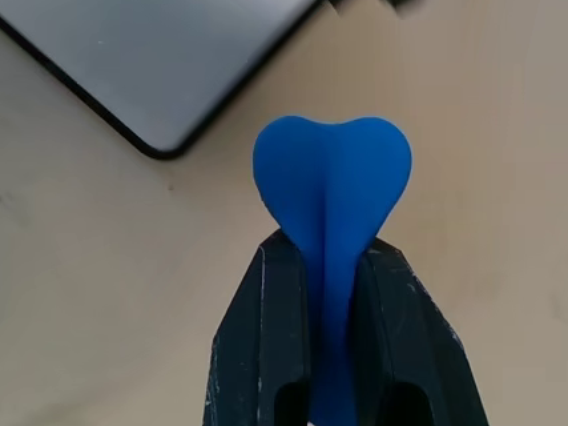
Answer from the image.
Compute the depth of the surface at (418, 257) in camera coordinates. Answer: That's 0.234m.
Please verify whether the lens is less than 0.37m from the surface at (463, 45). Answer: Yes.
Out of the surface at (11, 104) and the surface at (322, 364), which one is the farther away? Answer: The farther one is the surface at (11, 104).
